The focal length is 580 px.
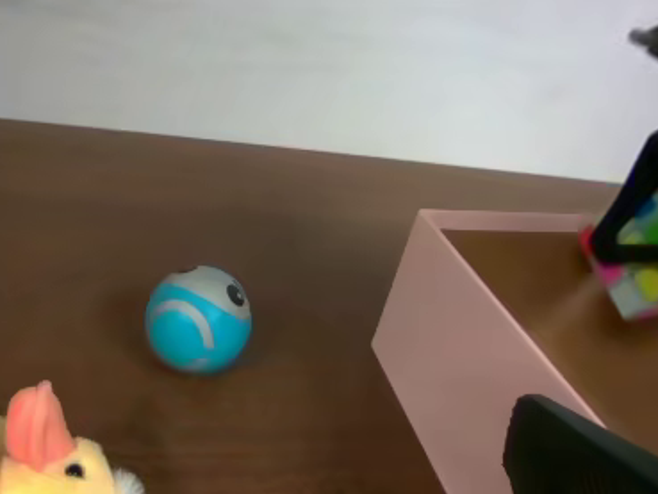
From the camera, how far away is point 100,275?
1.231 ft

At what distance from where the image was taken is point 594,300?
1.263 feet

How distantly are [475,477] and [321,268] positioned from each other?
199mm

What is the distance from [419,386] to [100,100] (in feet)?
1.413

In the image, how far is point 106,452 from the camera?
0.267m

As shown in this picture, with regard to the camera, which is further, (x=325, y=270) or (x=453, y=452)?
(x=325, y=270)

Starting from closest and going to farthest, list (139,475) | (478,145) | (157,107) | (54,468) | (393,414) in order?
(54,468) → (139,475) → (393,414) → (157,107) → (478,145)

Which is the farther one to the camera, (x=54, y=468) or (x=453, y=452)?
(x=453, y=452)

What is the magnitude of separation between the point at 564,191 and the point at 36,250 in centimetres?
55.9

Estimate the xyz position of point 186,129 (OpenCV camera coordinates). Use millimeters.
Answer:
(-153, -126, 599)

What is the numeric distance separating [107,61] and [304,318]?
13.54 inches

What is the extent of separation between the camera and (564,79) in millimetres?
665

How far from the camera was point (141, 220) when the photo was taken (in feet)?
1.460

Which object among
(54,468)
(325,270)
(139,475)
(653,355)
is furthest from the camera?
(325,270)

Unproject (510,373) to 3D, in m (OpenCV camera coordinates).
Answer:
(0.076, 0.054, 0.266)

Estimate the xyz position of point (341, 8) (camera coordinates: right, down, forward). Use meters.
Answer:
(0.011, -0.234, 0.567)

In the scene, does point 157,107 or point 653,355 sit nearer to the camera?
point 653,355

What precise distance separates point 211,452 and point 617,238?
9.55 inches

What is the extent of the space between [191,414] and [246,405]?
0.031m

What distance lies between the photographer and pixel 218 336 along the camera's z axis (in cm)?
29.6

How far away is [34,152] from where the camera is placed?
1.635 ft

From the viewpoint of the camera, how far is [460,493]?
0.291 metres

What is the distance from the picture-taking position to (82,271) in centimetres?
37.4
